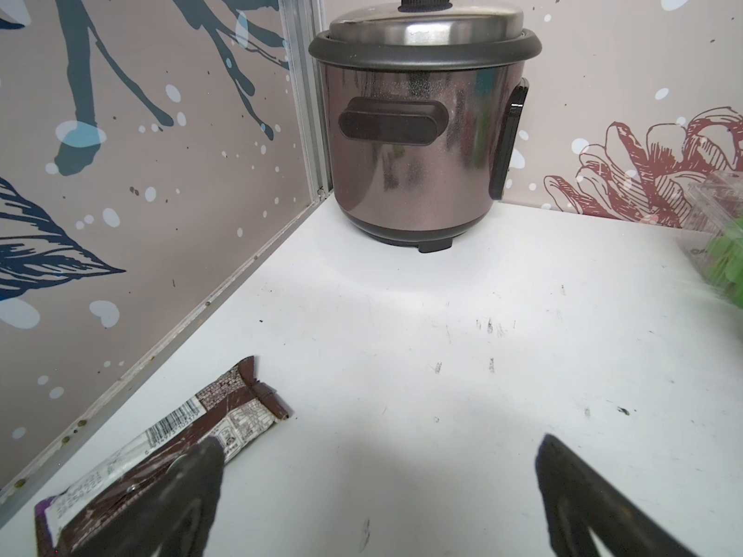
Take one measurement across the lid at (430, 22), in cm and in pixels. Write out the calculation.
Actual span ≈ 15.0 cm
Endpoints: (331, 22), (522, 22)
Apparent span = 522 - 331 = 191 px
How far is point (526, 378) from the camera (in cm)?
22.6
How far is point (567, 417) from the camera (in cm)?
20.4
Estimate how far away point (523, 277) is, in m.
0.307
